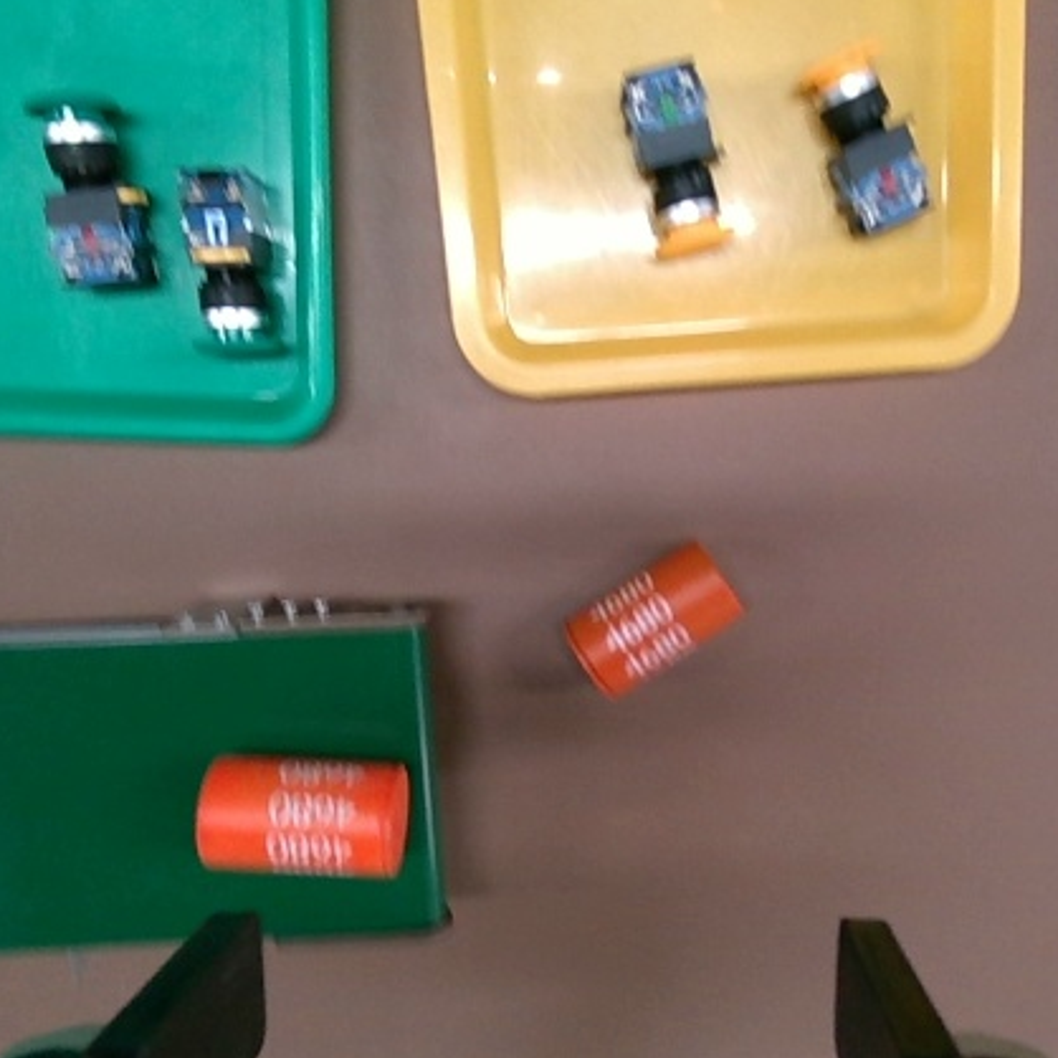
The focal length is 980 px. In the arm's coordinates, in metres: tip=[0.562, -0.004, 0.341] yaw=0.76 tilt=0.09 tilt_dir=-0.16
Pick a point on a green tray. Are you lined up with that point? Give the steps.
Green tray: pixel (6, 778)
Going straight down, the gripper lands at: (558, 575)
Gap right in the image ≈ -0.251 m
Gap up in the image ≈ -0.076 m
Image right, in the arm's axes = (cos(yaw), sin(yaw)) = (cos(0.76), sin(0.76)) = (0.725, 0.689)
Image up, in the arm's axes = (-sin(yaw), cos(yaw)) = (-0.689, 0.725)
Move = gap right · image right + gap up · image up = -0.251 · (0.725, 0.689) + (-0.076) · (-0.689, 0.725) = (-0.130, -0.228) m
Target = tip + move = (0.562, -0.004) + (-0.130, -0.228) = (0.432, -0.232) m
Distance to move = √((-0.130)² + (-0.228)²) = 0.262 m
Lined up (within 0.02 m)? 0.262 ≥ 0.02, so no
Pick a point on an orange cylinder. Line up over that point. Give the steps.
Orange cylinder: pixel (272, 811)
Going straight down, the gripper lands at: (558, 575)
Gap right in the image ≈ -0.127 m
Gap up in the image ≈ -0.087 m
Image right, in the arm's axes = (cos(yaw), sin(yaw)) = (cos(0.76), sin(0.76)) = (0.725, 0.689)
Image up, in the arm's axes = (-sin(yaw), cos(yaw)) = (-0.689, 0.725)
Move = gap right · image right + gap up · image up = -0.127 · (0.725, 0.689) + (-0.087) · (-0.689, 0.725) = (-0.032, -0.151) m
Target = tip + move = (0.562, -0.004) + (-0.032, -0.151) = (0.530, -0.155) m
Distance to move = √((-0.032)² + (-0.151)²) = 0.154 m
Already lined up (within 0.02 m)? 0.154 ≥ 0.02, so no
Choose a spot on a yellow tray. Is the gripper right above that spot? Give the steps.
Yellow tray: pixel (563, 302)
Going straight down, the gripper lands at: (558, 575)
Gap right in the image ≈ 0.005 m
Gap up in the image ≈ 0.135 m
Image right, in the arm's axes = (cos(yaw), sin(yaw)) = (cos(0.76), sin(0.76)) = (0.725, 0.689)
Image up, in the arm's axes = (-sin(yaw), cos(yaw)) = (-0.689, 0.725)
Move = gap right · image right + gap up · image up = 0.005 · (0.725, 0.689) + 0.135 · (-0.689, 0.725) = (-0.089, 0.101) m
Target = tip + move = (0.562, -0.004) + (-0.089, 0.101) = (0.473, 0.097) m
Distance to move = √((-0.089)² + 0.101²) = 0.135 m
Lined up (within 0.02 m)? 0.135 ≥ 0.02, so no
